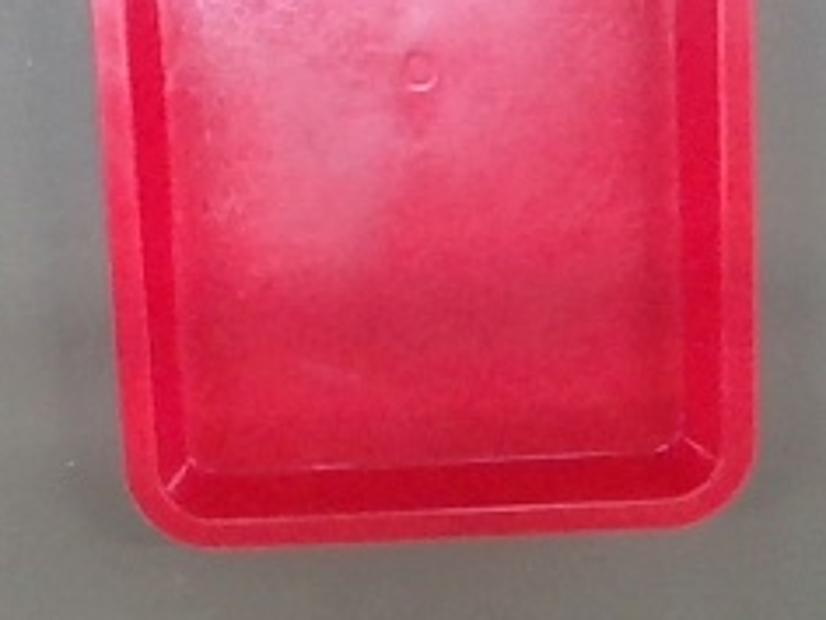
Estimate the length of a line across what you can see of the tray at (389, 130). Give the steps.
Physical span ≈ 26.2 cm
Edges: (101, 143), (752, 114)
Span in the image = sqrt((752 - 101)^2 + (143 - 114)^2) = 652 px
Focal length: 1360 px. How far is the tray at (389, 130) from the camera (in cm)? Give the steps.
Depth = focal length * physical span / span in the image = 1360 * 26.2 / 652 = 54.7 cm
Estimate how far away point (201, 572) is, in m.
0.60
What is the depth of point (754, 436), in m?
0.56
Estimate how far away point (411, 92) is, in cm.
57.3
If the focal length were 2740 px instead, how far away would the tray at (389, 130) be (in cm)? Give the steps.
Depth = focal length * physical span / span in the image = 2740 * 26.2 / 652 = 110.1 cm
